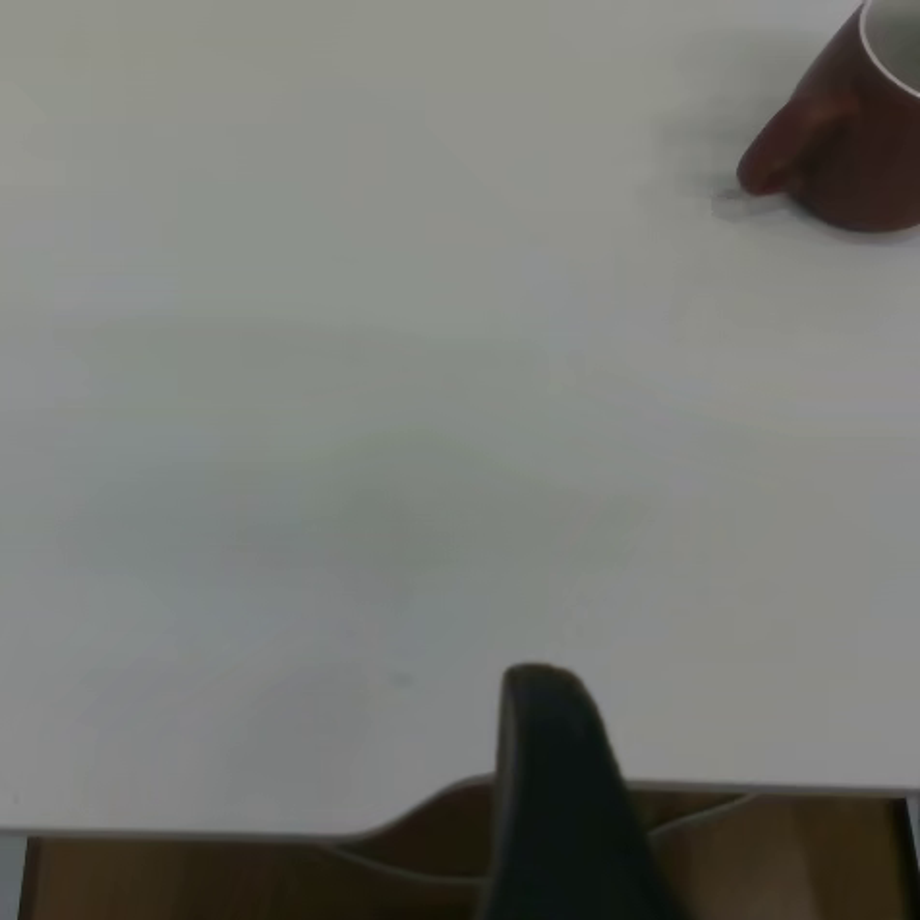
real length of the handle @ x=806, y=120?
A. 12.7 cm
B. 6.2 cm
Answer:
B.
